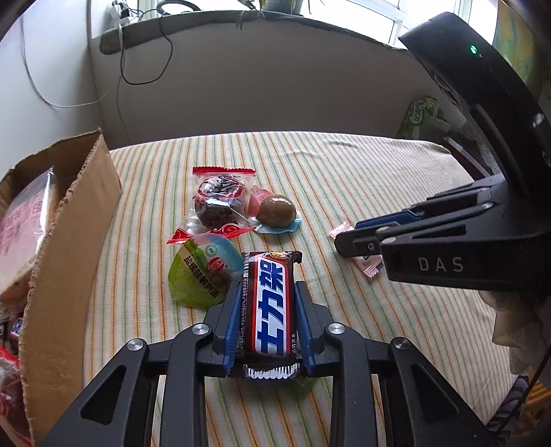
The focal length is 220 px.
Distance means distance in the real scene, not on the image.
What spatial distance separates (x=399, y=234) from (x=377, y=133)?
2.818 ft

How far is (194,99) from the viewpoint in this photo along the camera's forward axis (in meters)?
0.511

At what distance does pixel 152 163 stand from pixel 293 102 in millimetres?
542

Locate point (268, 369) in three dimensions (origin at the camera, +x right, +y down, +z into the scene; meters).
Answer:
(-0.003, 0.067, 0.085)

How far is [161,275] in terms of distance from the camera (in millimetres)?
129

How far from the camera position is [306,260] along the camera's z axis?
0.152 metres

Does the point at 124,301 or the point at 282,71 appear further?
the point at 282,71

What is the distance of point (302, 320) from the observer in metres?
0.086

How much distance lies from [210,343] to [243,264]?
0.189 ft

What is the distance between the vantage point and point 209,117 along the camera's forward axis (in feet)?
1.862

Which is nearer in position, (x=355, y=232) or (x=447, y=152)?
(x=355, y=232)

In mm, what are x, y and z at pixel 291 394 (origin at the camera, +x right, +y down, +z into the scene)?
(10, 93, 93)

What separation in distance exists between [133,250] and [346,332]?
14.7 cm

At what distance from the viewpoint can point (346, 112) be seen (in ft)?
2.203

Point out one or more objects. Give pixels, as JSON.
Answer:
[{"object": "open cardboard box", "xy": [69, 243]}]

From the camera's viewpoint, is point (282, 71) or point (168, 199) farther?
point (282, 71)

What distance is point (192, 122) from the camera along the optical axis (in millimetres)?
564

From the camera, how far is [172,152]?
0.695 ft
